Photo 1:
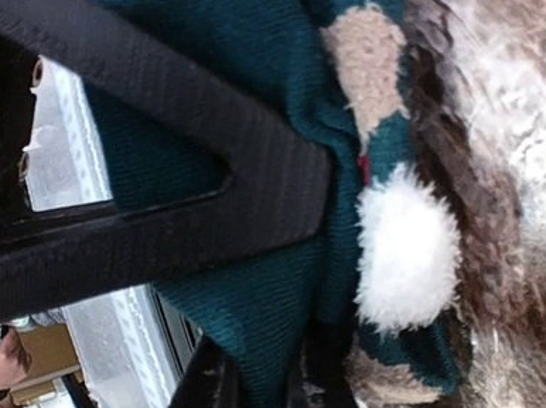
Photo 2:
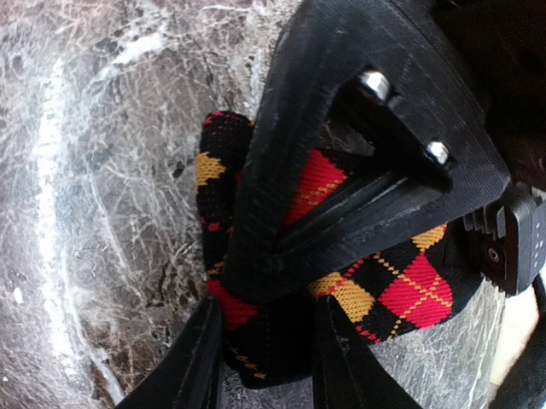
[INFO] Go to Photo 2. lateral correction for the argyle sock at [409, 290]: right
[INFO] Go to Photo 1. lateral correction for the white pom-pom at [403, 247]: right by 1.9 cm
